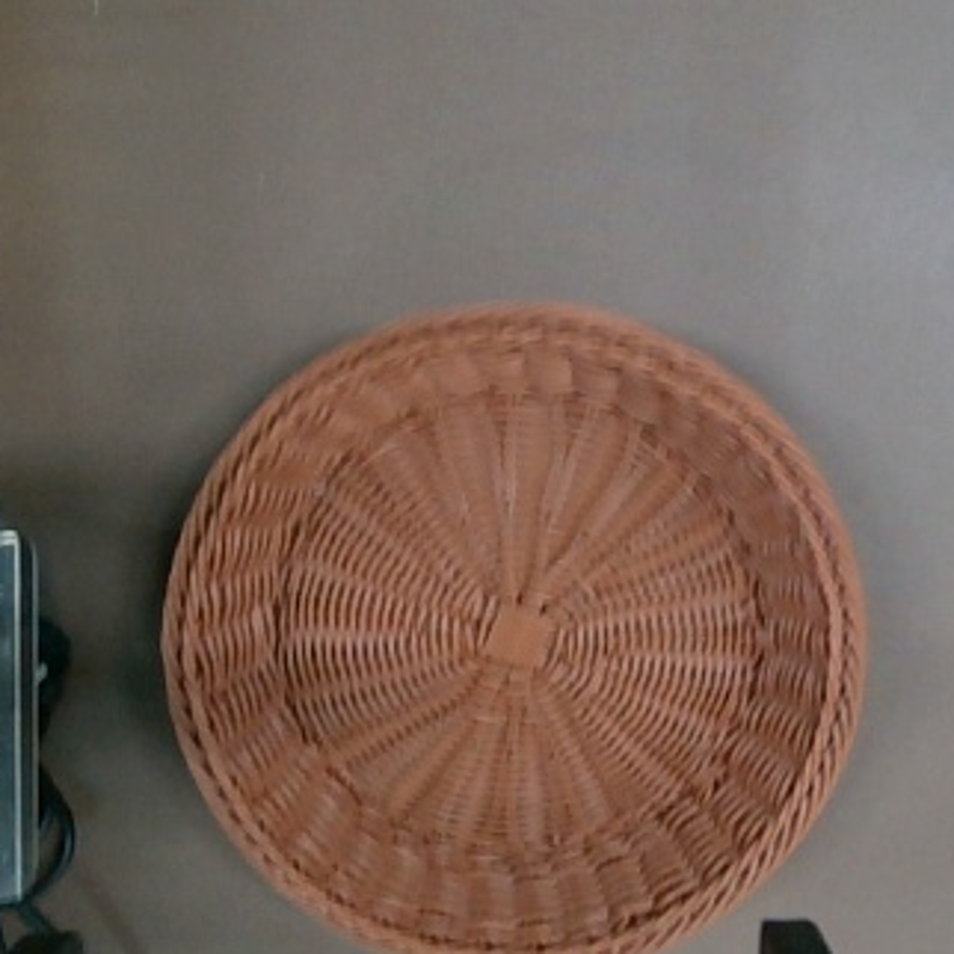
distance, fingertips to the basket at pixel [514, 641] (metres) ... 0.36
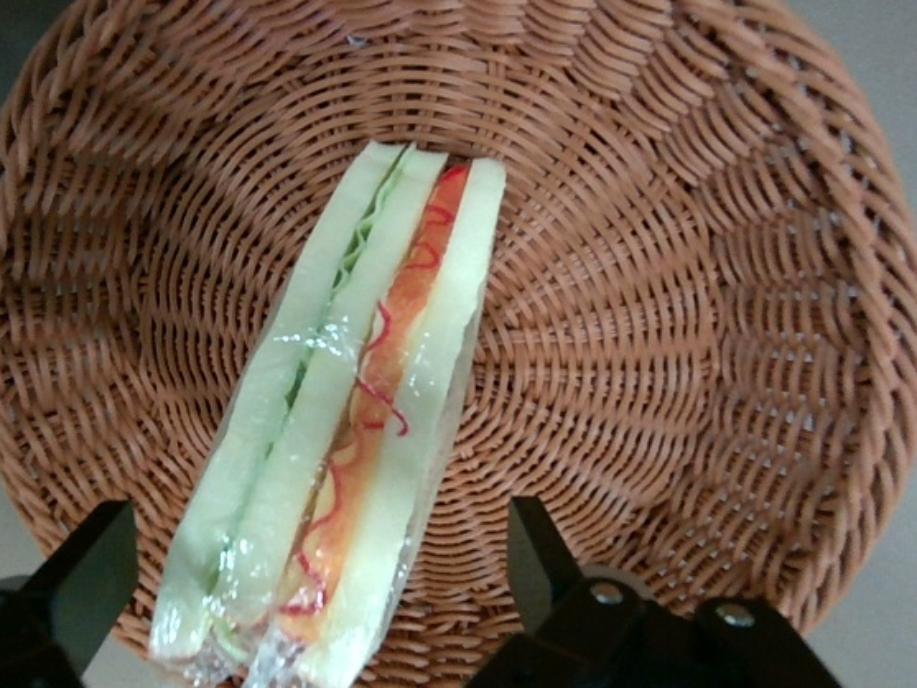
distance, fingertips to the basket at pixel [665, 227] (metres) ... 0.13
